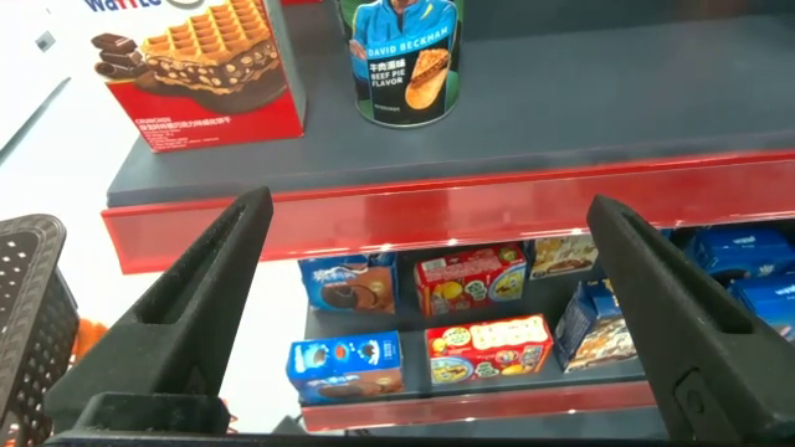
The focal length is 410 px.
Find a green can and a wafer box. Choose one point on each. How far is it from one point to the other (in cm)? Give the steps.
Green can: at (400, 62), depth ≈ 21.1 cm
Wafer box: at (200, 62), depth ≈ 20.0 cm
Gap across the image ≈ 9.9 cm
Depth gap = 21.1 − 20.0 = 1.1 cm
Straight-line distance = √(gap across the image² + depth gap²) = √(9.9² + 1.1²) = 10.0 cm
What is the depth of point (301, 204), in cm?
21.7
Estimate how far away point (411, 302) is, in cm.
62.5
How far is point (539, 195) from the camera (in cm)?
21.8
